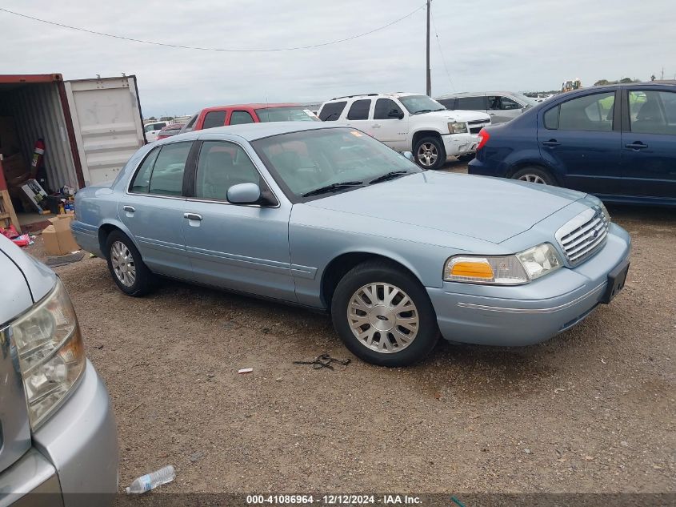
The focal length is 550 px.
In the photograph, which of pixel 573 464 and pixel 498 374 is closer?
pixel 573 464

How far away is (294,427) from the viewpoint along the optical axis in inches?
120

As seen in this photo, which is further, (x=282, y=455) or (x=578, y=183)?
(x=578, y=183)

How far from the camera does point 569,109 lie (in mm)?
6715

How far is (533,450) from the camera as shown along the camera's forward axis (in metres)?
2.72

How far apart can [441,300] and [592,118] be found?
452 centimetres

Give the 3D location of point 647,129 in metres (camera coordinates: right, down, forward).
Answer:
(3.44, -1.38, 6.14)

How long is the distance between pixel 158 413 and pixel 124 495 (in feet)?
2.36

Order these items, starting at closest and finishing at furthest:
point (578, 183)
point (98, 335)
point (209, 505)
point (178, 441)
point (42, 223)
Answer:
point (209, 505) < point (178, 441) < point (98, 335) < point (578, 183) < point (42, 223)

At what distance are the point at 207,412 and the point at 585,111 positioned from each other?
5.62 meters

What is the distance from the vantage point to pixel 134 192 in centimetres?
509

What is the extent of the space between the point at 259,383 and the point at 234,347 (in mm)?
619

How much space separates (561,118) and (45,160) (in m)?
10.6

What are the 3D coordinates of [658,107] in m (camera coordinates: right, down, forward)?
(3.55, -1.61, 6.12)

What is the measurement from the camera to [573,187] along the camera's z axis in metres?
6.62

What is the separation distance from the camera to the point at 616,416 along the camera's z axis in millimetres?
2922

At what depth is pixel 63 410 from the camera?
5.89 feet

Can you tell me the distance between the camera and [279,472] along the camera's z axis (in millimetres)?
2695

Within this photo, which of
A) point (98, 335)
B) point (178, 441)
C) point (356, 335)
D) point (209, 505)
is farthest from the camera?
point (98, 335)

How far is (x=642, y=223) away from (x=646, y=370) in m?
3.77

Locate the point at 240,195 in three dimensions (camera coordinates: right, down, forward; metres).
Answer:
(-0.67, -0.40, 3.82)

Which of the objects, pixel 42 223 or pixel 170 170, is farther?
pixel 42 223

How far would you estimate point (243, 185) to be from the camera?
385 centimetres
